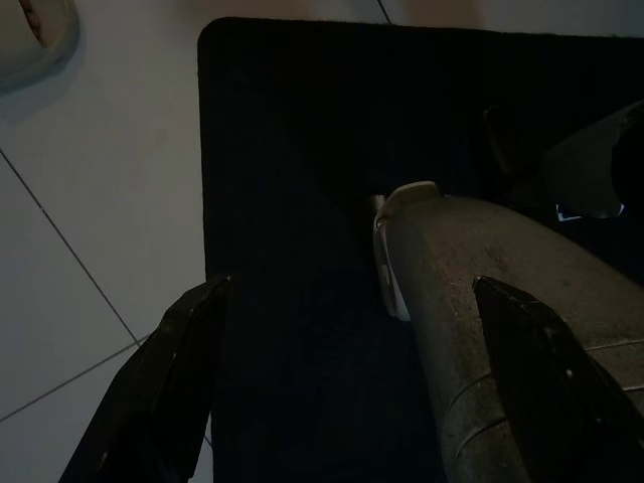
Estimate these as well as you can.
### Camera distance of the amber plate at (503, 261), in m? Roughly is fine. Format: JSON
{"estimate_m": null}

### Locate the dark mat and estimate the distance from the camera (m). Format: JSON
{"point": [292, 200], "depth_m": 0.60}

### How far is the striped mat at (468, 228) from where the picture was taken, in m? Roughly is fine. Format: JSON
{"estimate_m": null}

